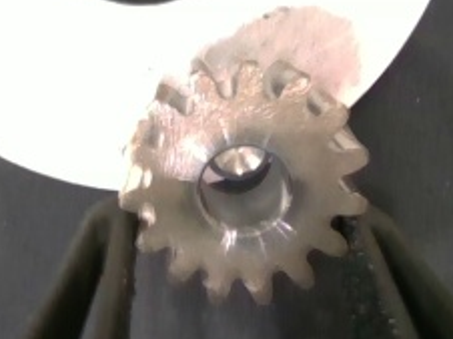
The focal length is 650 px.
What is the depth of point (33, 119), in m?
0.157
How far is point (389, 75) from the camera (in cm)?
16.3
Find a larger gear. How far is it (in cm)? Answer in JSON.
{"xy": [267, 125], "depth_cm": 10.9}
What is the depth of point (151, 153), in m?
0.113
